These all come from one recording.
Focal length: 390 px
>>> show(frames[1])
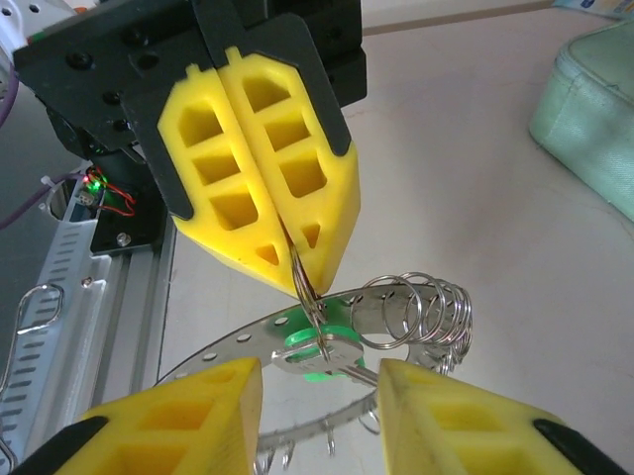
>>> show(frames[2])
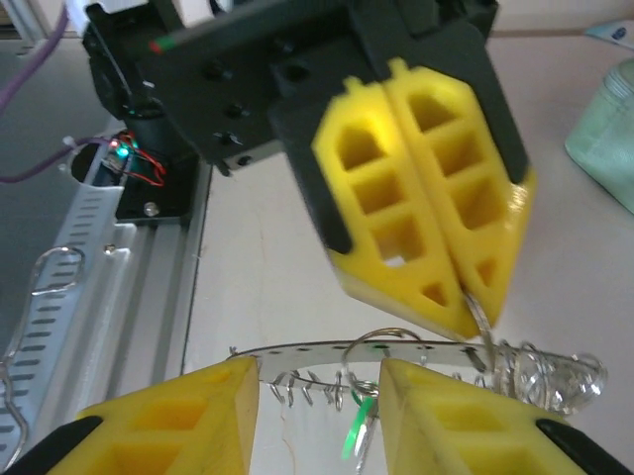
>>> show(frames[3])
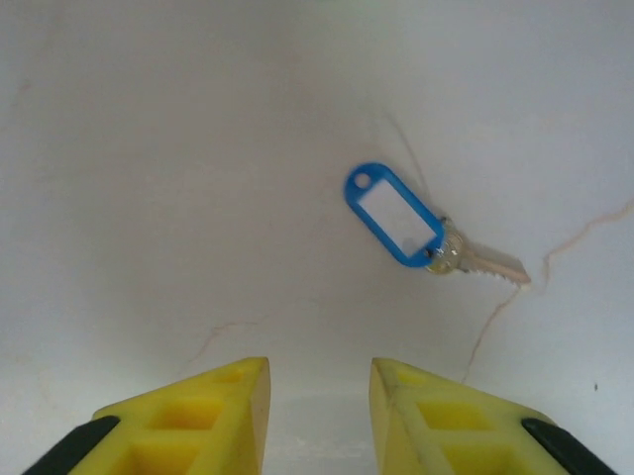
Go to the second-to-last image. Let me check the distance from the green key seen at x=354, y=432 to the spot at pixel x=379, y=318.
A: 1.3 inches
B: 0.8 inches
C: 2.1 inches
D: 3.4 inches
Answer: D
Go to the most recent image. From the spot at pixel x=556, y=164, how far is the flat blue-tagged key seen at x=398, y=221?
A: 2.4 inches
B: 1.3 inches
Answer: A
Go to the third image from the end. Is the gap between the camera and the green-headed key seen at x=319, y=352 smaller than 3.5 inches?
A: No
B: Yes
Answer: A
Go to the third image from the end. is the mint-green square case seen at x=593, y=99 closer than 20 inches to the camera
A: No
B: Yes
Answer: B
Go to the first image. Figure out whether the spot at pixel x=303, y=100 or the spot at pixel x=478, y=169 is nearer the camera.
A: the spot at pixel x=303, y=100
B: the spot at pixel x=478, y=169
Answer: A
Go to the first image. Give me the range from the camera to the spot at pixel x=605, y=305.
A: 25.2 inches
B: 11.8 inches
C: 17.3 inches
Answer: B
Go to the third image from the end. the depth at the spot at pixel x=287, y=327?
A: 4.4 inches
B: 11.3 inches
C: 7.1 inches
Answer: A
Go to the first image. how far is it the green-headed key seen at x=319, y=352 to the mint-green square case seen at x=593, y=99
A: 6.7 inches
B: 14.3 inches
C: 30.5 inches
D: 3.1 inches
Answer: B
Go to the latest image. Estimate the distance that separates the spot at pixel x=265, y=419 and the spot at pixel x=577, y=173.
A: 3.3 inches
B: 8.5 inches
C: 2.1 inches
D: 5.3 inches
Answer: D
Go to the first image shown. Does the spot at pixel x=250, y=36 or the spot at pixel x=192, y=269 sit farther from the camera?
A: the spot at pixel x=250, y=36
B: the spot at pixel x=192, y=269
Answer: B
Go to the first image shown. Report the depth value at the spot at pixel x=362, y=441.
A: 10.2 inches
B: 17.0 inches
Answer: A
